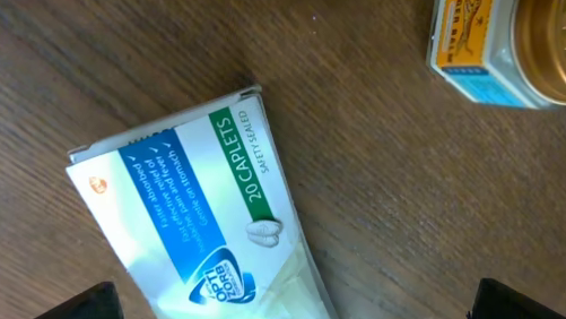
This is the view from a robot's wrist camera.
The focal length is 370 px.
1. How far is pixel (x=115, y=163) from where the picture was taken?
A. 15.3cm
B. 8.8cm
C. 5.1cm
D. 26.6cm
B
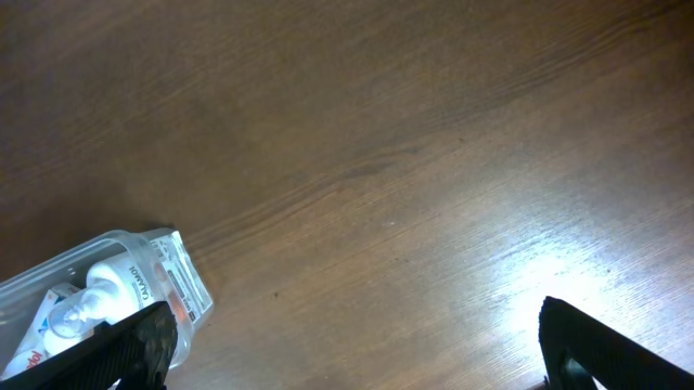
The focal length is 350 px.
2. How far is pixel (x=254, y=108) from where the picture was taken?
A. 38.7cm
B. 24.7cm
A
